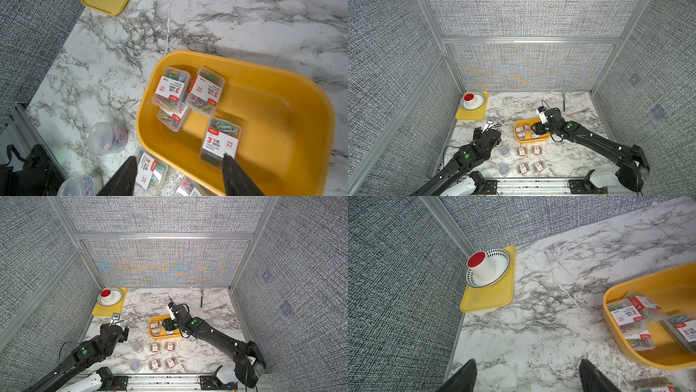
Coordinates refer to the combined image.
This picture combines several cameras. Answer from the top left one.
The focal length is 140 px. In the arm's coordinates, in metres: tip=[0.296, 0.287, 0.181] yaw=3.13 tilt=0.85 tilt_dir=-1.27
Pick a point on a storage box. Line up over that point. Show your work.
Storage box: at (298, 137)
Going straight down, the gripper lands at: (209, 150)
Offset right in the image ~ 0.124 m
Offset up in the image ~ 0.019 m
Image right, in the arm's axes = (cos(yaw), sin(yaw)) = (cos(3.13), sin(3.13)) = (-1.000, 0.012)
Image up, in the arm's axes = (-sin(yaw), cos(yaw)) = (-0.012, -1.000)
Move = offset right * image right + offset up * image up = 0.124 * (-1.000, 0.012) + 0.019 * (-0.012, -1.000) = (-0.124, -0.018) m
New position = tip + move = (0.296, 0.287) + (-0.124, -0.018) = (0.172, 0.269) m
Distance to move = sqrt((-0.124)**2 + (-0.018)**2) = 0.125 m
Lined up to begin with (within 0.02 m)? 0.125 >= 0.02, so no
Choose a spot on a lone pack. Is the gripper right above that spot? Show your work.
Lone pack: at (219, 137)
Going straight down, the gripper lands at: (209, 150)
Offset right in the image ~ 0.018 m
Offset up in the image ~ 0.018 m
Image right, in the arm's axes = (cos(yaw), sin(yaw)) = (cos(3.13), sin(3.13)) = (-1.000, 0.012)
Image up, in the arm's axes = (-sin(yaw), cos(yaw)) = (-0.012, -1.000)
Move = offset right * image right + offset up * image up = 0.018 * (-1.000, 0.012) + 0.018 * (-0.012, -1.000) = (-0.018, -0.018) m
New position = tip + move = (0.296, 0.287) + (-0.018, -0.018) = (0.278, 0.269) m
Distance to move = sqrt((-0.018)**2 + (-0.018)**2) = 0.025 m
Lined up (within 0.02 m)? 0.025 >= 0.02, so no
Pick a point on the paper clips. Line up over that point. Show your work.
Paper clips: at (205, 90)
Going straight down, the gripper lands at: (209, 150)
Offset right in the image ~ 0.001 m
Offset up in the image ~ 0.087 m
Image right, in the arm's axes = (cos(yaw), sin(yaw)) = (cos(3.13), sin(3.13)) = (-1.000, 0.012)
Image up, in the arm's axes = (-sin(yaw), cos(yaw)) = (-0.012, -1.000)
Move = offset right * image right + offset up * image up = 0.001 * (-1.000, 0.012) + 0.087 * (-0.012, -1.000) = (-0.002, -0.087) m
New position = tip + move = (0.296, 0.287) + (-0.002, -0.087) = (0.294, 0.200) m
Distance to move = sqrt((-0.002)**2 + (-0.087)**2) = 0.087 m
Lined up to begin with (within 0.02 m)? 0.087 >= 0.02, so no
